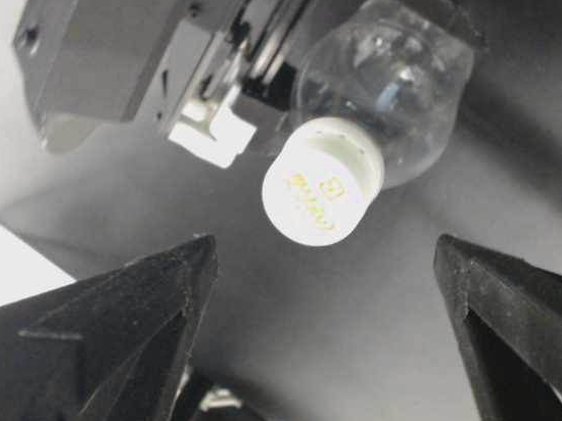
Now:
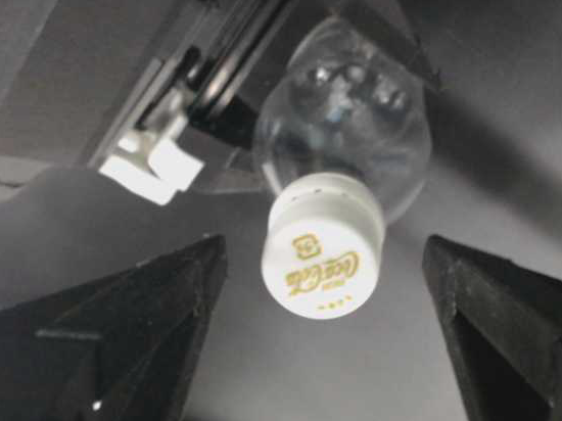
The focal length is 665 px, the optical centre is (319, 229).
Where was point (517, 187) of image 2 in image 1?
[558, 183]
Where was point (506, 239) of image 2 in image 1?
[546, 234]
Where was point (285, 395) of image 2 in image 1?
[331, 369]
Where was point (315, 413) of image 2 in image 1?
[358, 389]
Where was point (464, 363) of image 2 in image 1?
on the gripper
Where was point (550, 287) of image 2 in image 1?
on the gripper
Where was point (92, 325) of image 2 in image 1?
on the gripper
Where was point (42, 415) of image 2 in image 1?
on the gripper
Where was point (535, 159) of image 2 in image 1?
out of view
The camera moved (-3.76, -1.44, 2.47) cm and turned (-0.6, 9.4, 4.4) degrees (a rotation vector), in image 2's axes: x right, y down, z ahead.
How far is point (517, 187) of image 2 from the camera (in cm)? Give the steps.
Match in image 1: (558, 183)
Lens distortion: small
Corrected for the turn = (558, 183) rotated by (0.6, -9.4, -4.4) degrees = (437, 165)
Parallax in x = 437 - 517 = -80 px
Pixels from centre = 437 - 319 = 118 px
Depth = (focal length * move right - pixels from centre * move ahead) / parallax = (665 * (-3.76) - 118 * 2.47) / (-80) = (-2500.4 - 291.46) / (-80) = -2791.86 / (-80) = 34.9 cm
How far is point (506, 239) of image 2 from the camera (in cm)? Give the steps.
Match in image 1: (546, 234)
Lens distortion: small
Corrected for the turn = (546, 234) rotated by (0.6, -9.4, -4.4) degrees = (429, 214)
Parallax in x = 429 - 506 = -77 px
Pixels from centre = 429 - 319 = 110 px
Depth = (focal length * move right - pixels from centre * move ahead) / parallax = (665 * (-3.76) - 110 * 2.47) / (-77) = (-2500.4 - 271.7) / (-77) = -2772.1 / (-77) = 36.0 cm
